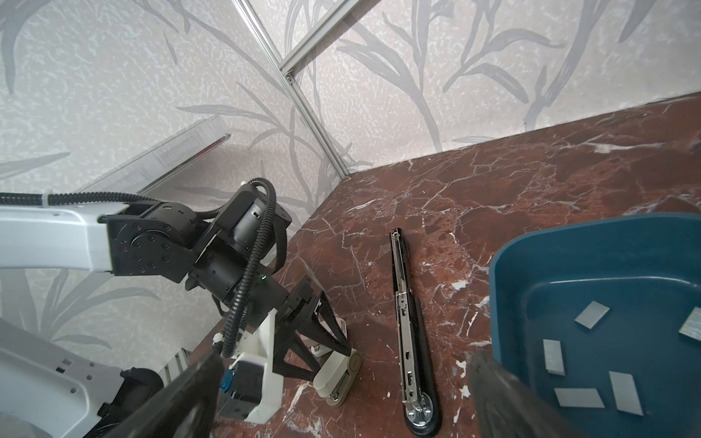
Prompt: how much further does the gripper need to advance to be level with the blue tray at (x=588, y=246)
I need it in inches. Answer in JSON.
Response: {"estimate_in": 5.4}

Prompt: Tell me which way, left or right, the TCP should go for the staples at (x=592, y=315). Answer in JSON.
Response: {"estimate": "right"}

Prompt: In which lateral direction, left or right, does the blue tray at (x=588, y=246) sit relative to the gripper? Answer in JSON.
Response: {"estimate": "right"}

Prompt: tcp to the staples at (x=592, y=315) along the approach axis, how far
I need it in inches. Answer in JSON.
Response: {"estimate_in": 4.0}

